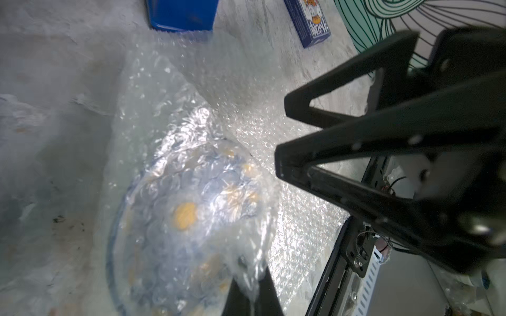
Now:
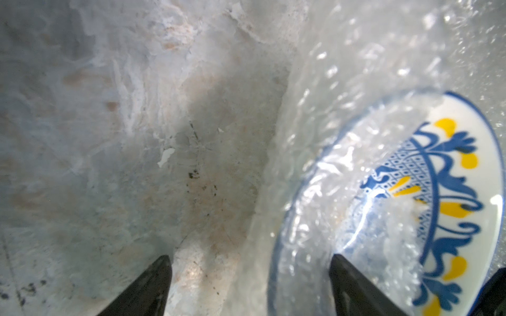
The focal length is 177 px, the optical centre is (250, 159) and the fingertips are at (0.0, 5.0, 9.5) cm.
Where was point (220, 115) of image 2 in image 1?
[78, 169]
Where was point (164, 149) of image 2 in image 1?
[24, 205]
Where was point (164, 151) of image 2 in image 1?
[25, 207]
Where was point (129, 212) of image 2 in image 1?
out of view
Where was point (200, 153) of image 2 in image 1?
[62, 201]
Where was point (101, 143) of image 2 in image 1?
out of view
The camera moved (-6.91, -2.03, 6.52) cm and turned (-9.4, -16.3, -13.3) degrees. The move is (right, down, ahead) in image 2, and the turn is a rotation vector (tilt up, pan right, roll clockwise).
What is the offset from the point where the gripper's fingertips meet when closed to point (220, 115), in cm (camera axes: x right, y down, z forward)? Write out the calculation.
Same point in image 1: (78, 169)
Lens distortion: small
Without the rotation = (78, 169) rotated by (9.4, 16.3, 13.3) degrees = (159, 113)
Disparity in x = 159 - 220 = -61 px
Pixels from centre = 159 - 250 = -91 px
Depth = (focal length × move right - pixels from centre × move ahead) / disparity = (177 × (-6.91) - (-91) × 6.52) / (-61) = (-1223.07 - (-593.32)) / (-61) = -629.75 / (-61) = 10.3 cm
Right of the camera ≈ -1.7 cm
Down from the camera ≈ -2.4 cm
Offset = (right, down, depth) - fingertips = (-1.7, -2.4, 10.3) - (0.0, 5.0, 9.5) = (-1.7, -7.4, 0.8) cm
Between the fingers? no
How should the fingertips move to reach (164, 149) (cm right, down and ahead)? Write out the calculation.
Same point in image 1: (24, 205)
Lens distortion: small
Without the rotation = (24, 205) rotated by (9.4, 16.3, 13.3) degrees = (123, 133)
Disparity in x = 123 - 164 = -41 px
Pixels from centre = 123 - 250 = -127 px
Depth = (focal length × move right - pixels from centre × move ahead) / disparity = (177 × (-6.91) - (-127) × 6.52) / (-41) = (-1223.07 - (-828.04)) / (-41) = -395.03 / (-41) = 9.6 cm
Right of the camera = (x - centre x) × depth / focal length = (164 - 250) × 9.6 / 177 = -4.7 cm
Down from the camera = (y - centre y) × depth / focal length = (149 - 159) × 9.6 / 177 = -0.5 cm
Offset = (right, down, depth) - fingertips = (-4.7, -0.5, 9.6) - (0.0, 5.0, 9.5) = (-4.7, -5.5, 0.1) cm
Between the fingers? no
